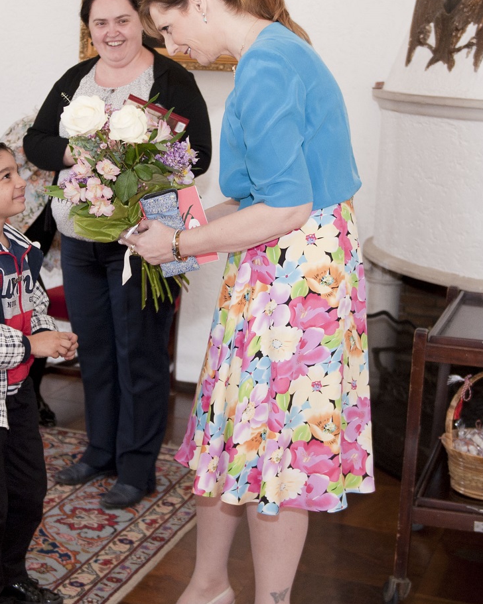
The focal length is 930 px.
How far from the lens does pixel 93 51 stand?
4.57 metres

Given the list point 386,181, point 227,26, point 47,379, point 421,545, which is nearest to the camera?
point 227,26

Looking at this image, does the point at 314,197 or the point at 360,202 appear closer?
the point at 314,197

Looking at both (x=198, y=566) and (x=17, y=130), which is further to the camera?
(x=17, y=130)

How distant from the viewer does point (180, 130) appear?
105 inches

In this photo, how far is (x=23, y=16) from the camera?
4.74 metres

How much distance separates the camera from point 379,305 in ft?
13.0

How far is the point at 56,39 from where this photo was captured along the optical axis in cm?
471

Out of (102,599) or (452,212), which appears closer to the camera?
(102,599)

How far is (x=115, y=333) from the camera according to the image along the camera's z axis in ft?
11.0

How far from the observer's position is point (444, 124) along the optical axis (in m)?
3.58

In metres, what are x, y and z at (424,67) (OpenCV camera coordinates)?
(0.72, -0.93, 3.67)

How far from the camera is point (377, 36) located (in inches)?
165

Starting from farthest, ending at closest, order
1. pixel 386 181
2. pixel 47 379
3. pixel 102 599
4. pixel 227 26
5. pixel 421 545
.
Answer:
pixel 47 379 → pixel 386 181 → pixel 421 545 → pixel 102 599 → pixel 227 26

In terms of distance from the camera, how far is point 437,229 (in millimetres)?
3679

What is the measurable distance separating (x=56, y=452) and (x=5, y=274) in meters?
1.62

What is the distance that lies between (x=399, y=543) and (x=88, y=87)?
6.02ft

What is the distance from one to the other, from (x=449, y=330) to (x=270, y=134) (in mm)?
1112

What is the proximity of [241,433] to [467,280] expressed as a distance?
168cm

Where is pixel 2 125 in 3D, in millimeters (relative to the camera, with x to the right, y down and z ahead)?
(-1280, -944, 4921)

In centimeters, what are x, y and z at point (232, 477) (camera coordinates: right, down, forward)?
(-2, 42, 222)

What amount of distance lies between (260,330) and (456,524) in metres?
1.05

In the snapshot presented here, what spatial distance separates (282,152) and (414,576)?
65.7 inches
